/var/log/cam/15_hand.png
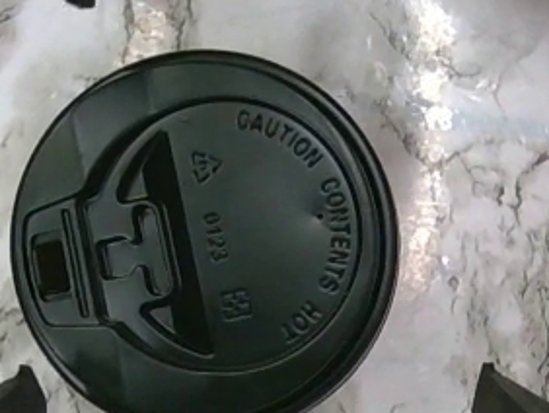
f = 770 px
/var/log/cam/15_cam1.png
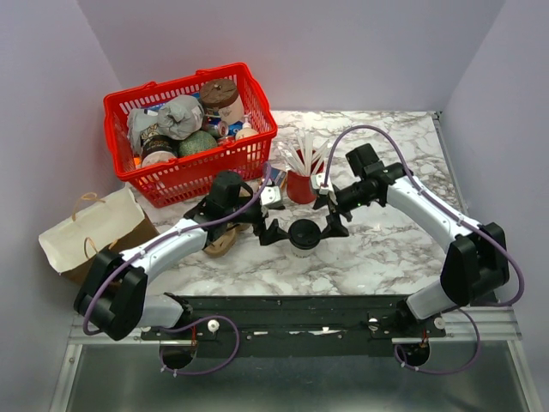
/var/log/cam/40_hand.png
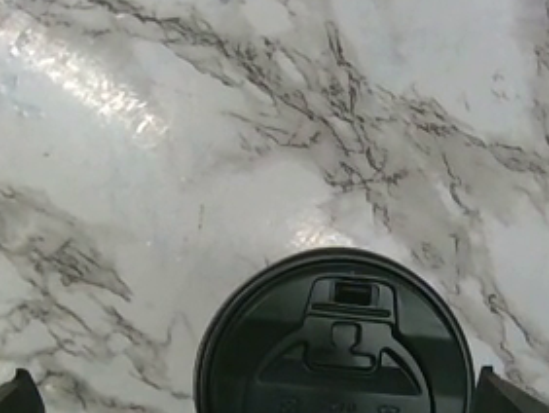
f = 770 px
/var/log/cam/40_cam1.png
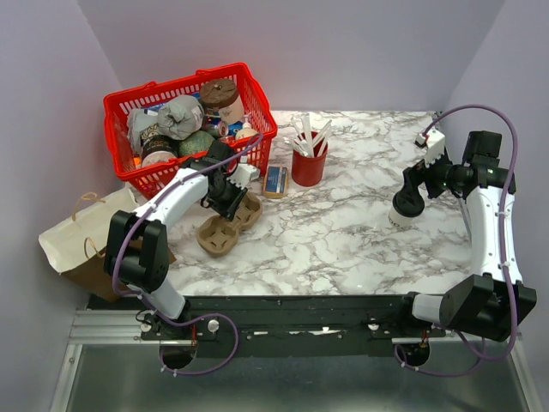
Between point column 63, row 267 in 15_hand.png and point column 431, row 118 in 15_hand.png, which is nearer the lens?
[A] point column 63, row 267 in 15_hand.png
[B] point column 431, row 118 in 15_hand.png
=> A
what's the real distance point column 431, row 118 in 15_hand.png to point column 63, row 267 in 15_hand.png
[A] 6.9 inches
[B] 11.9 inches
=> A
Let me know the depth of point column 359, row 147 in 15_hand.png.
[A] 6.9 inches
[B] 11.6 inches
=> A
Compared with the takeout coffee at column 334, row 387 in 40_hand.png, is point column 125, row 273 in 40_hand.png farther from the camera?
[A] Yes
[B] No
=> A
